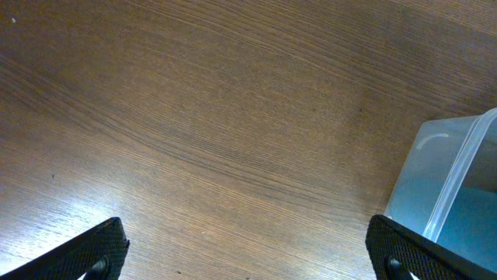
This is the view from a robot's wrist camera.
### What direction, left or right, puts the gripper in line with the container at 443,203?
right

### What's the camera's distance to the container at 443,203?
about 20.0 cm

